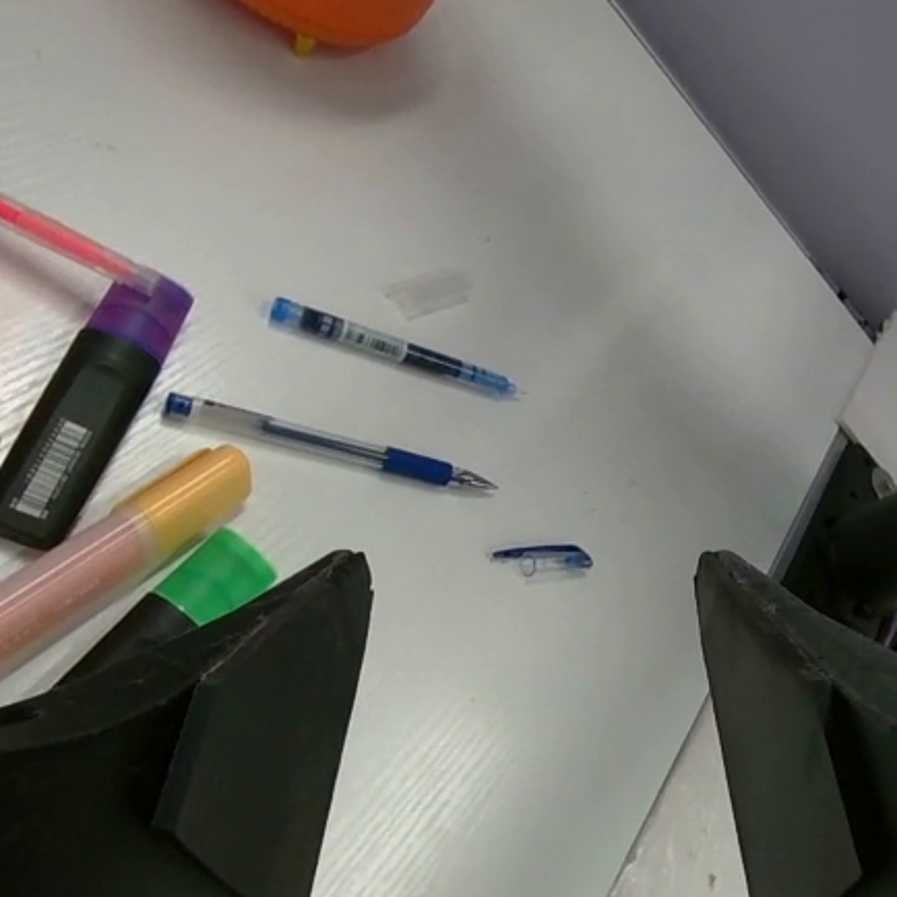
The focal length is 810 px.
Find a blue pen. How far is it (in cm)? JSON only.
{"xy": [292, 315], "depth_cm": 32.9}
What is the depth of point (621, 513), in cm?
40.7
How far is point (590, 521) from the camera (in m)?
0.392
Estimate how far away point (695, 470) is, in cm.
45.6
